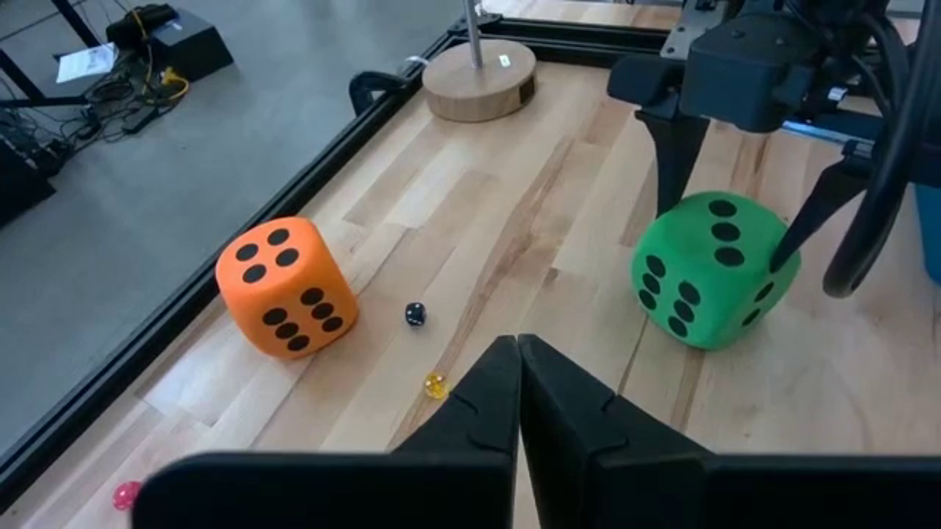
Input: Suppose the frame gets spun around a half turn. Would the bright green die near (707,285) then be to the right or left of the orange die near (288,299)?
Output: Left.
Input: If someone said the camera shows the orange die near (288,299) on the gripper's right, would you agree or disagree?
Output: Disagree.
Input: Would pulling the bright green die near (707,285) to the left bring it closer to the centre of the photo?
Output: Yes.
